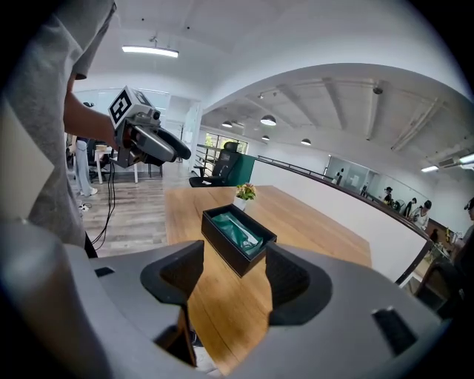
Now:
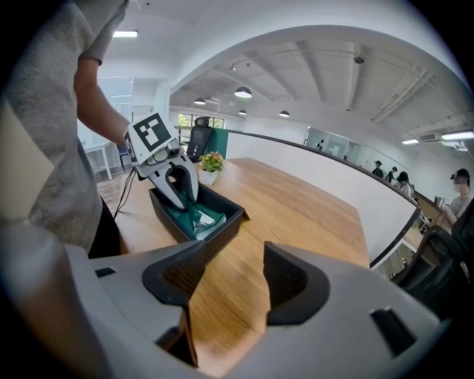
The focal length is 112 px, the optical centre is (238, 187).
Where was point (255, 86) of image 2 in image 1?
[280, 114]
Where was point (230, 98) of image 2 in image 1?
[255, 123]
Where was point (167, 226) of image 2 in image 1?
[214, 242]
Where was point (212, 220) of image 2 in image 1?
[257, 242]
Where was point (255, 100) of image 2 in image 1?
[278, 127]
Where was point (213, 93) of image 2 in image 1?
[240, 118]
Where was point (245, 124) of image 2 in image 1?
[267, 149]
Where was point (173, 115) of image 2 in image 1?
[202, 134]
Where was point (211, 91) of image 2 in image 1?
[238, 115]
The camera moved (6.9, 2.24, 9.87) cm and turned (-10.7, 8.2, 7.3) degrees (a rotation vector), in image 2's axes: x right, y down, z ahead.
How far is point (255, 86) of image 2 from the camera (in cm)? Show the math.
Same point in image 1: (280, 114)
Lens distortion: too large to triangulate
Estimated depth ≈ 389.9 cm
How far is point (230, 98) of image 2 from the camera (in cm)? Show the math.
Same point in image 1: (255, 123)
Lens distortion: too large to triangulate
Estimated depth ≈ 475.5 cm
